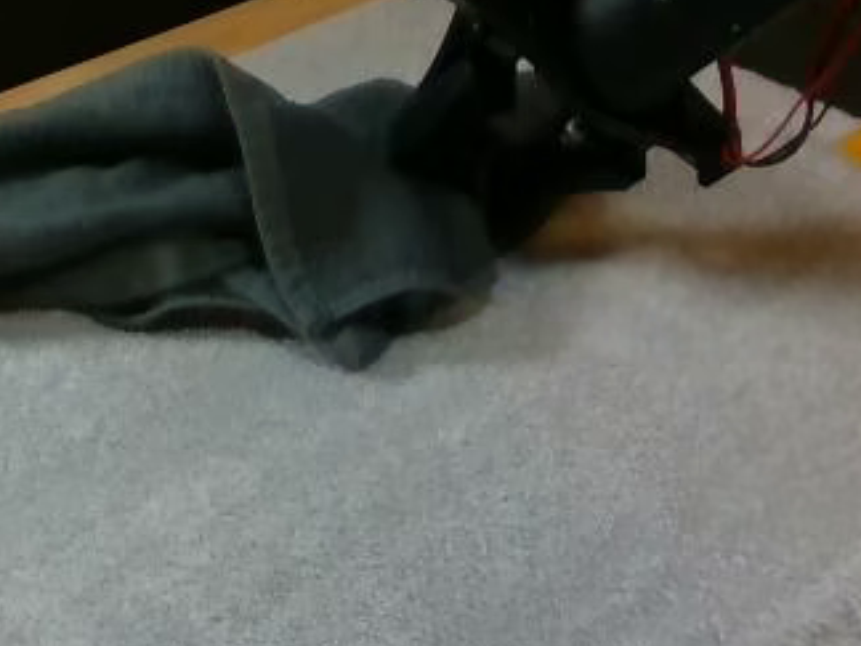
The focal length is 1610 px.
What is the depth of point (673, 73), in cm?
56.4
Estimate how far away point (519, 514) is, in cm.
54.9
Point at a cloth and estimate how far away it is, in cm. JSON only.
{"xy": [171, 192], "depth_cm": 63.3}
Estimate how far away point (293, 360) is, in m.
0.626
